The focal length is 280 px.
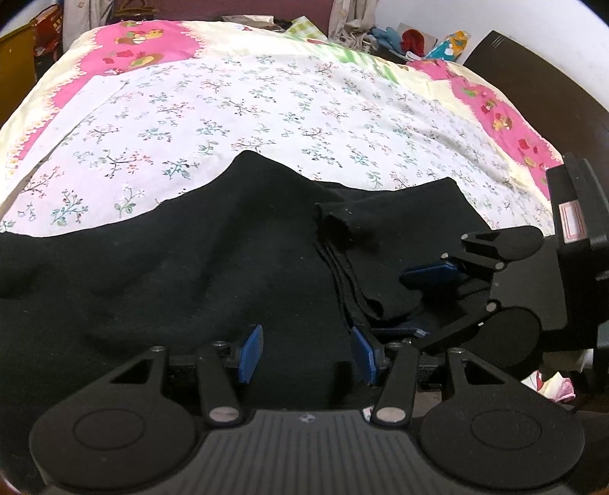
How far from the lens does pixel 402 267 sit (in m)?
0.239

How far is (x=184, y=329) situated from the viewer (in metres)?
0.168

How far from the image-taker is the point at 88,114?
0.954 feet

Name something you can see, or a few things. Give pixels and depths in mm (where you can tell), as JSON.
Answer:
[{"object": "bed sheet", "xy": [266, 114], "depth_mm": 393}, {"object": "dark headboard", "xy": [533, 76]}]

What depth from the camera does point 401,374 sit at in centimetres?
7.8

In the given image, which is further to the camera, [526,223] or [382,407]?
[526,223]

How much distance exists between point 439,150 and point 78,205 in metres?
0.639

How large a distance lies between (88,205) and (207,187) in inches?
5.30

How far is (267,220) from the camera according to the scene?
0.755 ft

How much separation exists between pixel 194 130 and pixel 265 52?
1.364 feet

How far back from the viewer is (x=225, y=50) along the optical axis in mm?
510

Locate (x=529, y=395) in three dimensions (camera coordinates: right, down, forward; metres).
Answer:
(0.062, 0.036, 0.053)

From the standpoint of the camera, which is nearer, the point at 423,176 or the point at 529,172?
the point at 423,176

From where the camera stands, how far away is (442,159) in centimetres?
51.4

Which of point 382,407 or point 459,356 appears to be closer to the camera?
point 382,407

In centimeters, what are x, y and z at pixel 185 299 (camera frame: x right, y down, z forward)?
(-8.2, 2.4, 18.1)

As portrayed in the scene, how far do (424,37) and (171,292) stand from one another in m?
2.213

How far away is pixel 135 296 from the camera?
0.560ft
